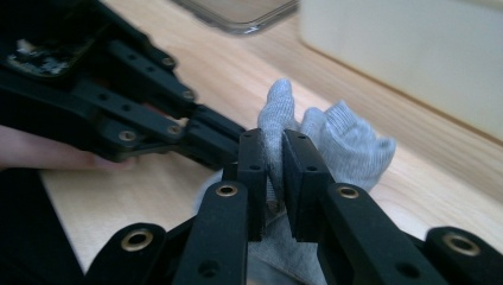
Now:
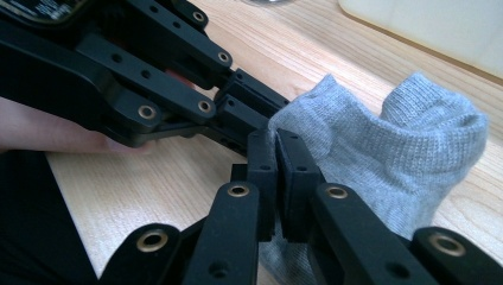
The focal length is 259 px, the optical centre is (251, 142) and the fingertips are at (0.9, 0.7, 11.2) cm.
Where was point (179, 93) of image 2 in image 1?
[153, 120]
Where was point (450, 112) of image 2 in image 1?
[361, 133]
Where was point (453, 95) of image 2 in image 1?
[361, 121]
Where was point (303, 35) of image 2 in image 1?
[268, 64]
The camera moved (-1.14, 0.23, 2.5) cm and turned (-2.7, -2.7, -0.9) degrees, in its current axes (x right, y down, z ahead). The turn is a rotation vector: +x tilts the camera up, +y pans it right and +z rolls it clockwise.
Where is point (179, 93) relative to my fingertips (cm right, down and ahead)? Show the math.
Match in image 1: (153, 120)
Lens distortion: small
With the camera's turn undone = (153, 120) rotated by (2.7, 2.7, 0.9) degrees = (167, 107)
Parallax in y = 107 − 93 = 14 px
Pixels from centre = 107 − 142 = -35 px
Depth = (focal length × move down − pixels from centre × move ahead) / parallax = (259 × 0.23 − (-35) × 2.5) / 14 = (59.57 − (-87.5)) / 14 = 147.07 / 14 = 10.5 cm
Right of the camera = (x − centre x) × depth / focal length = (179 − 251) × 10.5 / 259 = -2.9 cm
Down from the camera = (y − centre y) × depth / focal length = (93 − 142) × 10.5 / 259 = -2.0 cm
From the fingertips = (right, down, depth) − fingertips = (-2.9, -2.0, 10.5) − (0.9, 0.7, 11.2) = (-3.8, -2.7, -0.7) cm
If I closed now, would that point be between the fingertips? no
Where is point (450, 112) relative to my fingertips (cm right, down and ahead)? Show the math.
Match in image 1: (361, 133)
Lens distortion: small
With the camera's turn undone = (361, 133) rotated by (2.7, 2.7, 0.9) degrees = (376, 122)
Parallax in x = 376 − 450 = -74 px
Pixels from centre = 376 − 251 = 125 px
Depth = (focal length × move right − pixels from centre × move ahead) / parallax = (259 × (-1.14) − 125 × 2.5) / (-74) = (-295.26 − 312.5) / (-74) = -607.76 / (-74) = 8.2 cm
Right of the camera = (x − centre x) × depth / focal length = (450 − 251) × 8.2 / 259 = 6.3 cm
Down from the camera = (y − centre y) × depth / focal length = (112 − 142) × 8.2 / 259 = -0.9 cm
From the fingertips = (right, down, depth) − fingertips = (6.3, -0.9, 8.2) − (0.9, 0.7, 11.2) = (5.4, -1.6, -3.0) cm
If I closed now, would that point be between the fingertips? no
